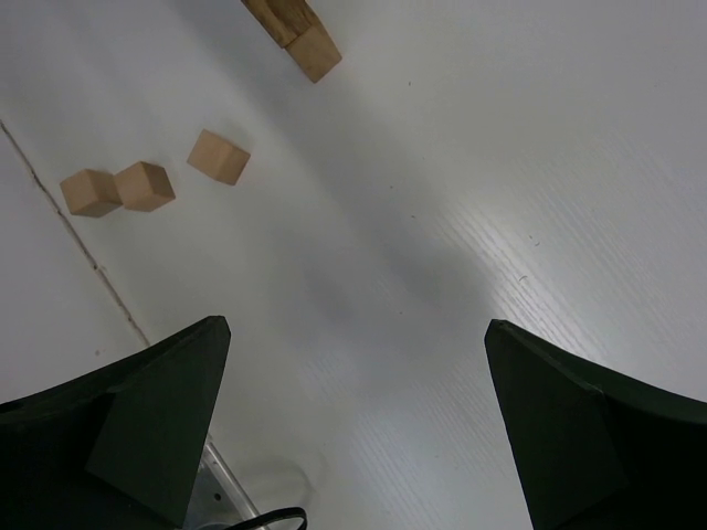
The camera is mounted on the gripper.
Prompt: From this vantage point, how far off is the small light tan wooden cube seen at x=222, y=160?
1) 15.5cm 2) 32.8cm 3) 22.6cm 4) 47.7cm
Response: 2) 32.8cm

Prompt: 2.8cm of clearance, enough for the small light tan wooden cube seen at x=222, y=160?
1) Yes 2) No
Response: 2) No

